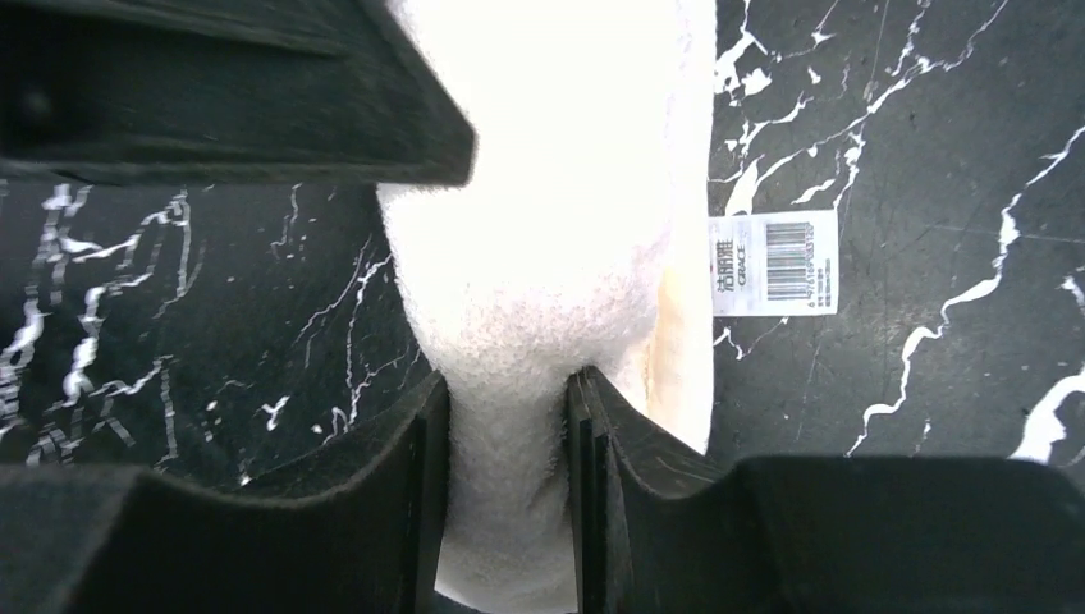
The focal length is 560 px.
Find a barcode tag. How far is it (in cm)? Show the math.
Pixel: (774, 248)
Edge pixels: (711, 268), (837, 261)
Size in pixels = √((837 − 711)² + (268 − 261)²) = 126 px
Physical size ≈ 3.5 cm
Distance from the camera = focal length × physical size / size in pixels = 560 × 3.5 / 126 = 15.6 cm
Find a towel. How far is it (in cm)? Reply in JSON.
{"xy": [552, 255], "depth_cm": 12.4}
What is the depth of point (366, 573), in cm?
6.9
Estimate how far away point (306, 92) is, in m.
0.099
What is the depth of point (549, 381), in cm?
13.1
